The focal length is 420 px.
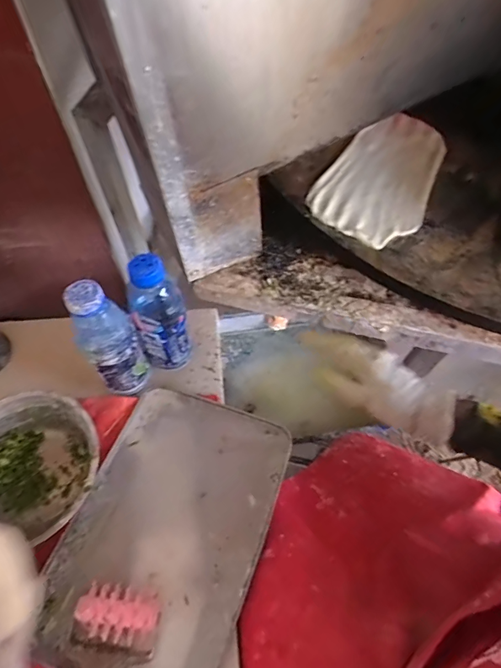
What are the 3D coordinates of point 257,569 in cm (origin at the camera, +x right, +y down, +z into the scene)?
(0.9, 28.9, 51.0)

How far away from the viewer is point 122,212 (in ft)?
3.354

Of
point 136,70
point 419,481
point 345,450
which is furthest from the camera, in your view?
point 345,450

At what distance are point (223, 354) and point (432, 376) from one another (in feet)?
3.403

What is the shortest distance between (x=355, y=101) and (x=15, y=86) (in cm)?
93.2

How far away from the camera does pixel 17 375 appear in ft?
2.220

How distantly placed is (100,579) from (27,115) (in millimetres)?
1067

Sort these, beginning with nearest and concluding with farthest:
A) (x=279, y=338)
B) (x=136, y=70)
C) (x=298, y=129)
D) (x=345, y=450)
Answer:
(x=136, y=70) < (x=298, y=129) < (x=345, y=450) < (x=279, y=338)

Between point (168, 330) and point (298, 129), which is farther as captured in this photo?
point (168, 330)

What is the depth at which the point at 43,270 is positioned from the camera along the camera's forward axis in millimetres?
1341

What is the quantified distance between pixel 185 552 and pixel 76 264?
1.045 meters

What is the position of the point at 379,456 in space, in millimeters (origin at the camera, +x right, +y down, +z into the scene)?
(200, 190, 643)

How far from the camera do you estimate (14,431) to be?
0.576m

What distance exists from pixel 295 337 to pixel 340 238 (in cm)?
48.1

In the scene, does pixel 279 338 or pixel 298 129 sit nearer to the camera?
pixel 298 129

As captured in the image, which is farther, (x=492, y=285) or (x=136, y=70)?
(x=492, y=285)

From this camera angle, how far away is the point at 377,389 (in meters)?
0.432

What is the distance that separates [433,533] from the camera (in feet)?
1.662

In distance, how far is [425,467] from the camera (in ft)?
2.032

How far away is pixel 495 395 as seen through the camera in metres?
1.646

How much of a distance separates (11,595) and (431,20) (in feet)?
2.190

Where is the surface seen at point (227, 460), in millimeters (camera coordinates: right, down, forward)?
(-32, 177, 582)

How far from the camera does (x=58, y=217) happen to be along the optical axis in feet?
3.963
